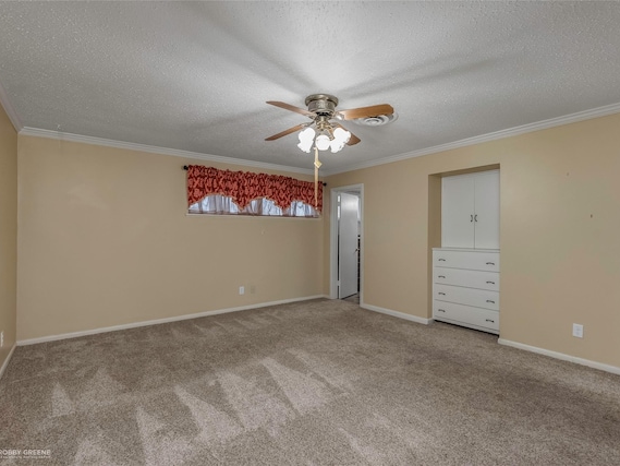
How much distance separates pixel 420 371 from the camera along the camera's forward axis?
9.47 feet

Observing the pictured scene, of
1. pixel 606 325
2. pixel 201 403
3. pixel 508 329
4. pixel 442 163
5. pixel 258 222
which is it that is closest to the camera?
pixel 201 403

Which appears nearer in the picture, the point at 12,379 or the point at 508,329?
the point at 12,379

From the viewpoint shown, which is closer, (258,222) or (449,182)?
(449,182)

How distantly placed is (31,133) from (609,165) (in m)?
5.76

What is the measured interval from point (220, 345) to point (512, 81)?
359cm

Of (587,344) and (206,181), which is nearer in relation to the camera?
(587,344)

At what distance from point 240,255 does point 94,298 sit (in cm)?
192

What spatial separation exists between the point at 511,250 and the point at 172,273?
4.22 m

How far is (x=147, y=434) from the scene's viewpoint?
6.63ft

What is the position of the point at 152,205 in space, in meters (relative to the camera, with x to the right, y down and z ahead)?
(-2.07, -0.36, 4.40)

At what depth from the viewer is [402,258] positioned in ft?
15.5

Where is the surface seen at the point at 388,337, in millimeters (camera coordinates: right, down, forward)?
(926, 1228, 3831)

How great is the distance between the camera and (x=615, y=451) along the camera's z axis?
1818 millimetres

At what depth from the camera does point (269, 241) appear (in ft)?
17.8

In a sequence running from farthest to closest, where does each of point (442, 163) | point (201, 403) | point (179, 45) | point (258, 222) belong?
point (258, 222) → point (442, 163) → point (201, 403) → point (179, 45)

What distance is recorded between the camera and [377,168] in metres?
5.07

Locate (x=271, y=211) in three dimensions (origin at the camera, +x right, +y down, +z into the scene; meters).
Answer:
(-0.62, -0.36, 5.43)

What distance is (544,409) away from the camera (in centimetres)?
224

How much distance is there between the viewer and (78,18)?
5.82ft

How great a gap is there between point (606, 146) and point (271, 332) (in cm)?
388

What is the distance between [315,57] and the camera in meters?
2.08

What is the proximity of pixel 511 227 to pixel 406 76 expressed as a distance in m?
2.22
